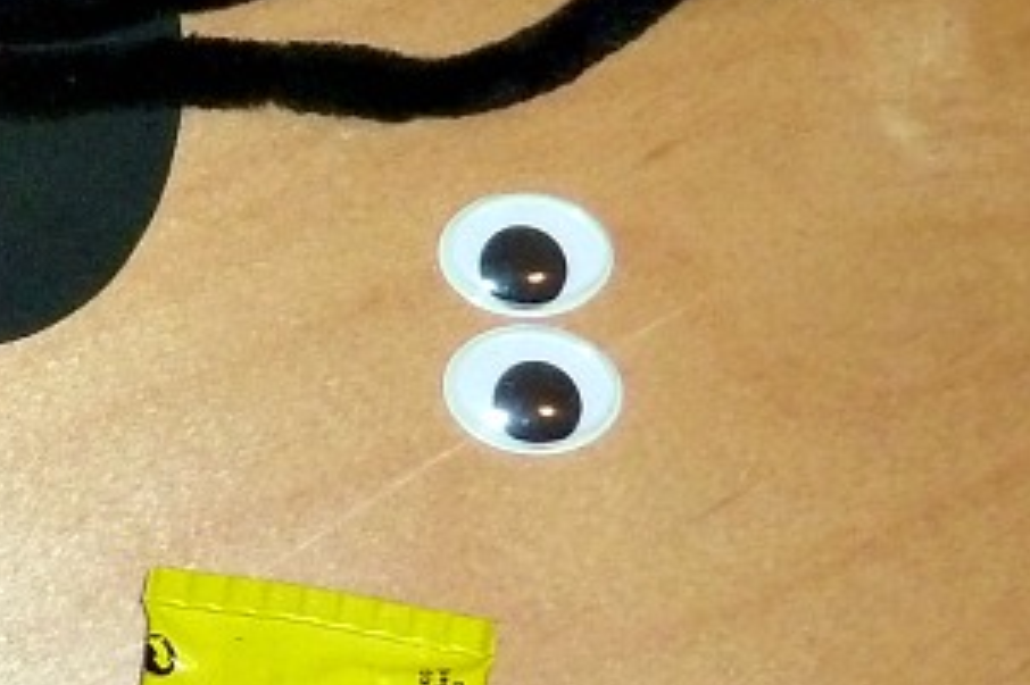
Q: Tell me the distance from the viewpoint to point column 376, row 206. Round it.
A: 18 in
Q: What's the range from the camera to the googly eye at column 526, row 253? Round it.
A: 18 in
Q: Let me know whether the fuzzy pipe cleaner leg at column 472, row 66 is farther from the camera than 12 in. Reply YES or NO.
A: YES
